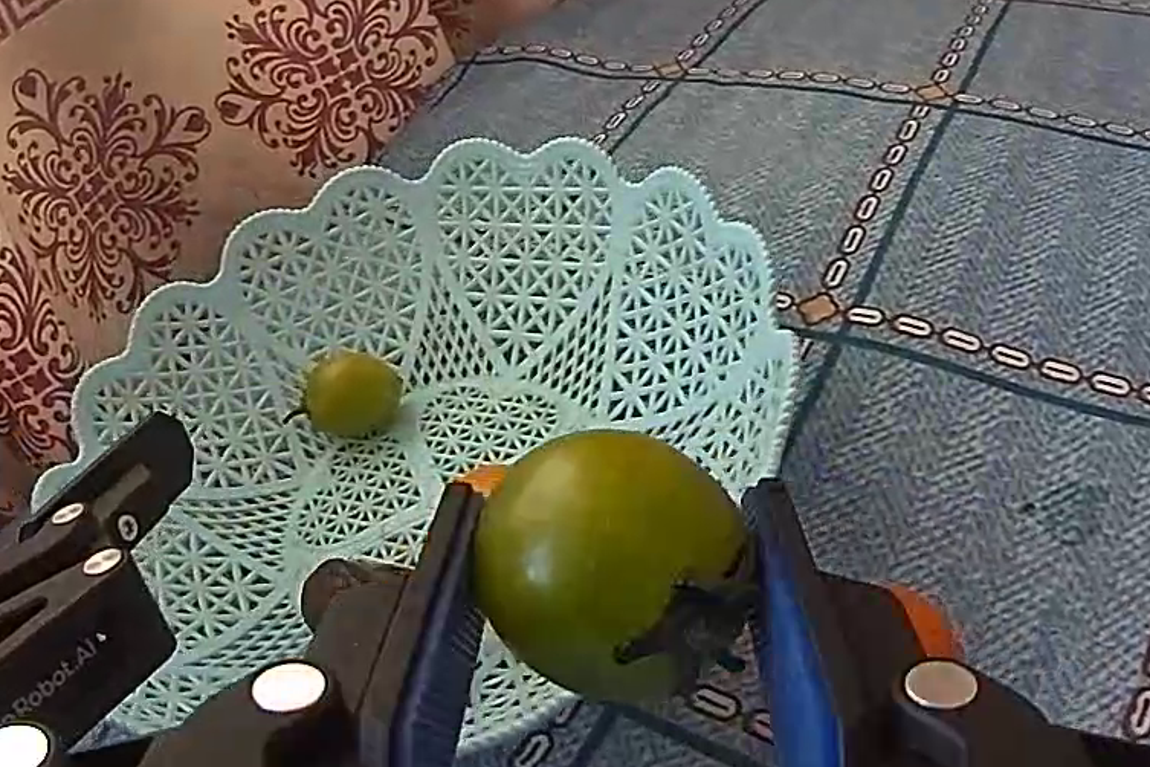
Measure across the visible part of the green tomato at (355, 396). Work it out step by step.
True span ≈ 3.1 cm
Opposite edges: (305, 380), (396, 410)
Span in pixels = √((396 - 305)² + (410 - 380)²) = 96 px
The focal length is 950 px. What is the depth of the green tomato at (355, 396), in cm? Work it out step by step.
Distance from the camera = focal length × true span / span in pixels = 950 × 3.1 / 96 = 30.7 cm
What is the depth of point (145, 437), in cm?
18.3
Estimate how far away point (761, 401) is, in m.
0.22
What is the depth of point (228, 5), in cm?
42.3
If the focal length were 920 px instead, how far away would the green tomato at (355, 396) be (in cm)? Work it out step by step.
Distance from the camera = focal length × true span / span in pixels = 920 × 3.1 / 96 = 29.7 cm
